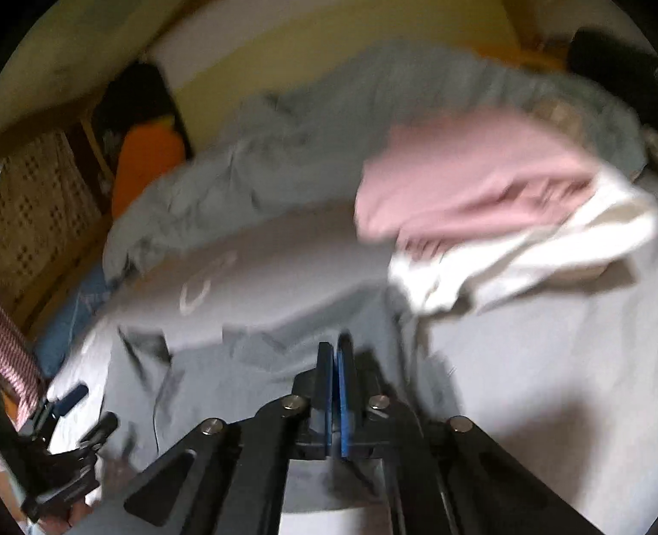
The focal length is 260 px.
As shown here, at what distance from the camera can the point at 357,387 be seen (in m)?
0.08

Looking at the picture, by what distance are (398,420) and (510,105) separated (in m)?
0.48

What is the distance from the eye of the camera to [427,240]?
0.17m

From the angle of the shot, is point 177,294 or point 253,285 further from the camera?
point 177,294

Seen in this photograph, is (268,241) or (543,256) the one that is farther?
(268,241)

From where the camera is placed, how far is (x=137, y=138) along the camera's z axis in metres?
0.80

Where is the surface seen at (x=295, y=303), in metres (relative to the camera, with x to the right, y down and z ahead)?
(-0.034, 0.037, 0.272)

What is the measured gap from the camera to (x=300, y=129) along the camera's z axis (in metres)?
0.59

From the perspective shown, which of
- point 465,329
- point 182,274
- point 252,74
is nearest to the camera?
point 465,329

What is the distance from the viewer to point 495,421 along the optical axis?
0.11 metres

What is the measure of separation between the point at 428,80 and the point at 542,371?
0.60 metres

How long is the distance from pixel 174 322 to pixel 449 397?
1.231 feet

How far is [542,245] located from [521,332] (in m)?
0.06

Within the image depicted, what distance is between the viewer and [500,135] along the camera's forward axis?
6.54 inches

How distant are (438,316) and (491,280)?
0.160 ft

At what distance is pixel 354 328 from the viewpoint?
16.5 centimetres

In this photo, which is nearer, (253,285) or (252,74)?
(253,285)

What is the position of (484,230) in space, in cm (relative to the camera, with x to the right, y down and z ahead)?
(9.9, -2.5, 14.7)

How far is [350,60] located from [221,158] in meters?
0.51

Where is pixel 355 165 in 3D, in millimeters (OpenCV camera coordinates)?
(42, -166, 407)

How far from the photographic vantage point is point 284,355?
178 millimetres

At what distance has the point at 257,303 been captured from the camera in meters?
0.30

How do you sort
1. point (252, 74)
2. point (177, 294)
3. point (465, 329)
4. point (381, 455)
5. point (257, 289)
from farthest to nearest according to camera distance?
point (252, 74), point (177, 294), point (257, 289), point (465, 329), point (381, 455)
